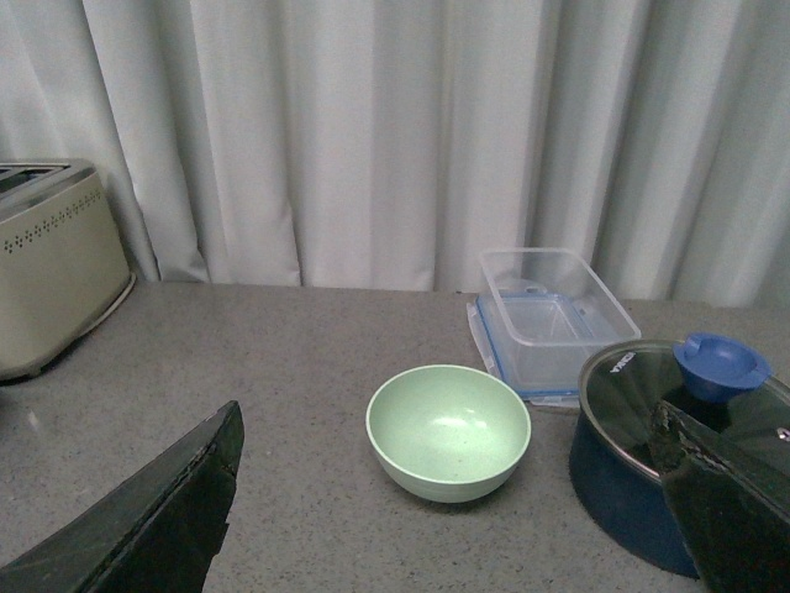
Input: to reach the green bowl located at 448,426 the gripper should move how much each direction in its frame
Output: Roughly 4.1 cm right, 26.1 cm down and 26.4 cm forward.
